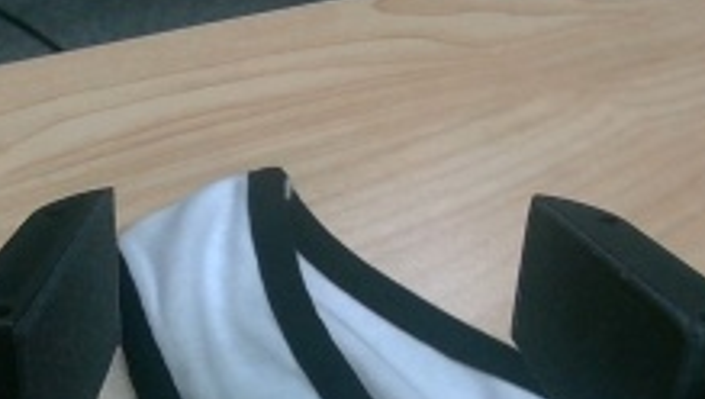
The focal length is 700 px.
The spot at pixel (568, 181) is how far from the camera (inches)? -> 8.4 inches.
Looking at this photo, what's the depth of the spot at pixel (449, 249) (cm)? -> 18.8 centimeters.
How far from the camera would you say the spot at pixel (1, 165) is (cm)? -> 16.9 centimeters.
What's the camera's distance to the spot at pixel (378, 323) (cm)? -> 16.6 centimeters.
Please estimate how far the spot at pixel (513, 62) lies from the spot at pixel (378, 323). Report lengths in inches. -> 4.4 inches.
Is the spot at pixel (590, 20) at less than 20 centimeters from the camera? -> No.
